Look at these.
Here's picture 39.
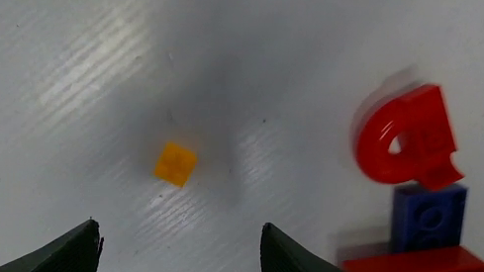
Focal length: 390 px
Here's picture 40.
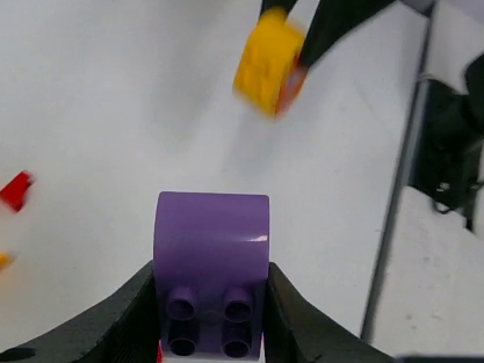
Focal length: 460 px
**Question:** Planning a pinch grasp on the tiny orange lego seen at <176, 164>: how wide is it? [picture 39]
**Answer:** around 0.018 m

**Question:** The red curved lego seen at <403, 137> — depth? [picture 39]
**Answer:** around 0.181 m

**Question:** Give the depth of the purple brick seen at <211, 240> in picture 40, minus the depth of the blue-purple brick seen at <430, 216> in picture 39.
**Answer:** -0.076 m

